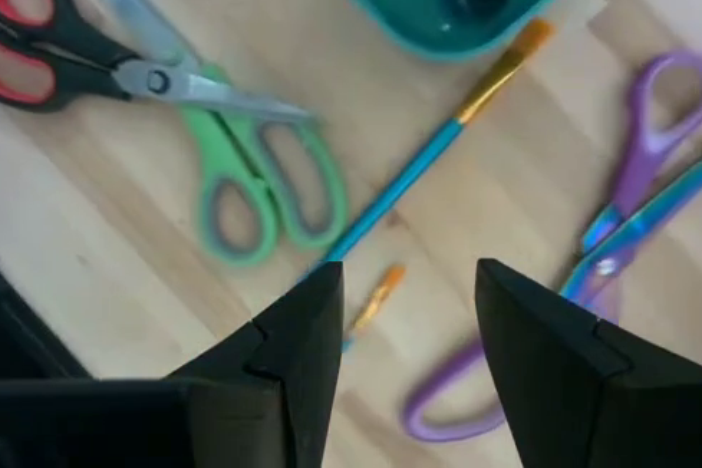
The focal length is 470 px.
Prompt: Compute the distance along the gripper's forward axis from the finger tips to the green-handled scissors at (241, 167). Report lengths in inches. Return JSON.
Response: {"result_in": 4.7}

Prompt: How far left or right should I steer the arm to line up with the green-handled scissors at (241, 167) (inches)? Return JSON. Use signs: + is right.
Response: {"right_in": -2.9}

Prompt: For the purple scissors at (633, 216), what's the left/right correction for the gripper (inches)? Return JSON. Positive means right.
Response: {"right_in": 4.1}

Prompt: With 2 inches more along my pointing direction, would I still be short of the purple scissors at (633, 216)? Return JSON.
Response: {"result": true}

